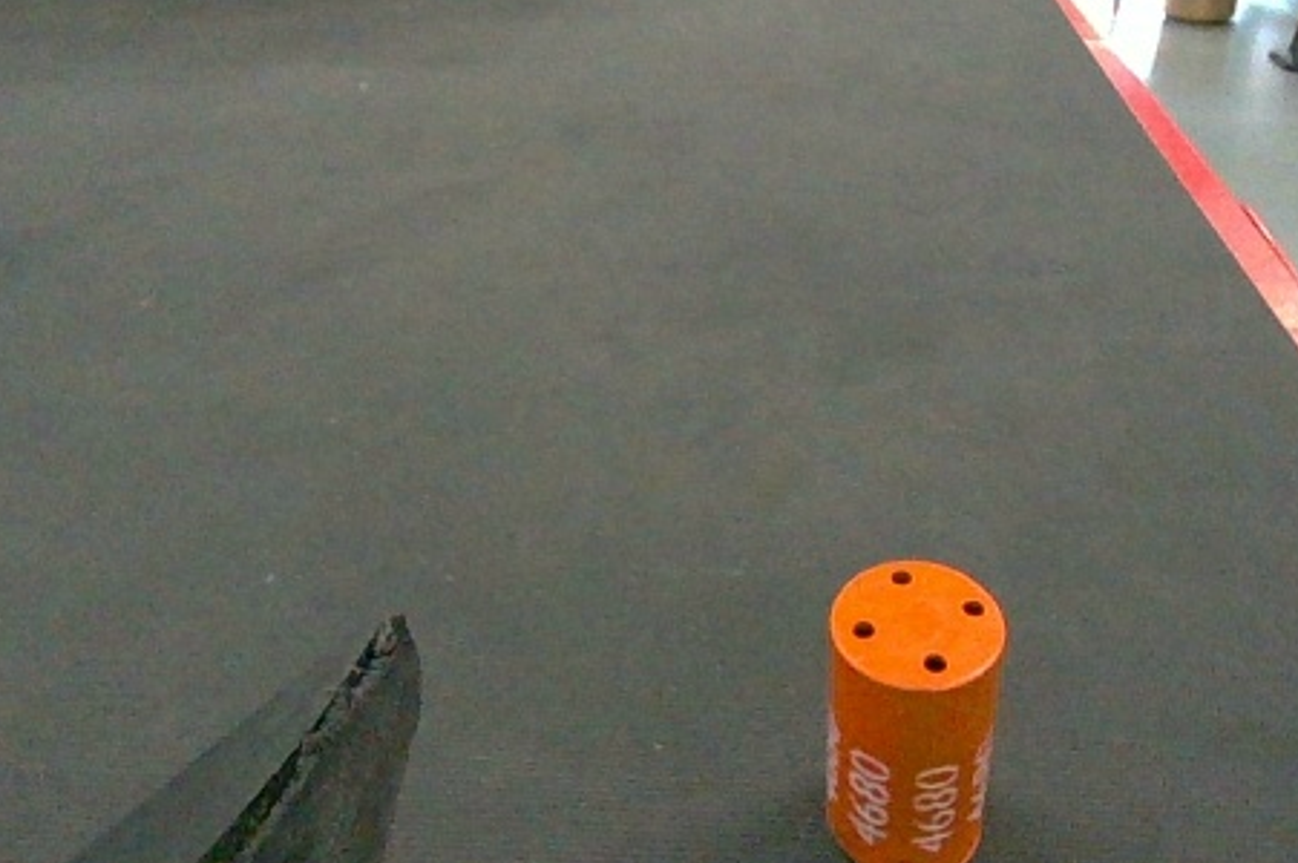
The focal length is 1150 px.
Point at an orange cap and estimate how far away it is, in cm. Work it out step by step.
Location: (916, 631)
Edge pixels: (830, 724), (991, 724)
Size in the image = 991 - 830 = 161 px
Actual size: about 4.0 cm
Depth = focal length * actual size / size in the image = 1150 * 4.0 / 161 = 28.6 cm
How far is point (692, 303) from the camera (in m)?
0.62
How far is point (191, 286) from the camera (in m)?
0.63
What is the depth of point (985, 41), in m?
1.10
